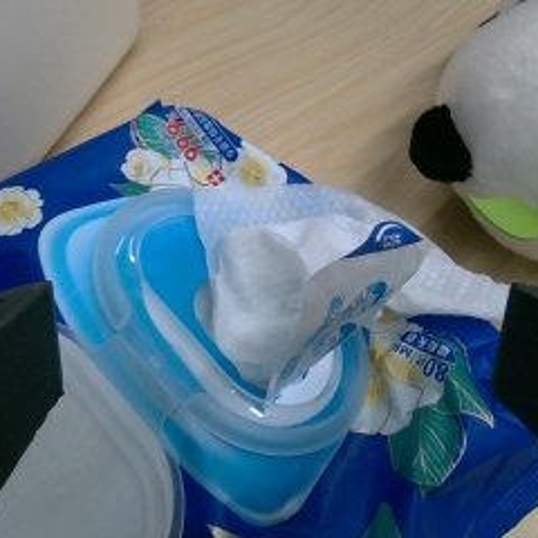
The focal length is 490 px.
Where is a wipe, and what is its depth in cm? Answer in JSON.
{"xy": [337, 274], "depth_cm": 11.0}
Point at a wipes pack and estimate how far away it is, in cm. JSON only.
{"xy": [276, 321], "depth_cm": 15.7}
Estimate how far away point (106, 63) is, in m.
0.275
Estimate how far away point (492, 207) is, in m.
0.182
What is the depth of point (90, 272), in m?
0.150
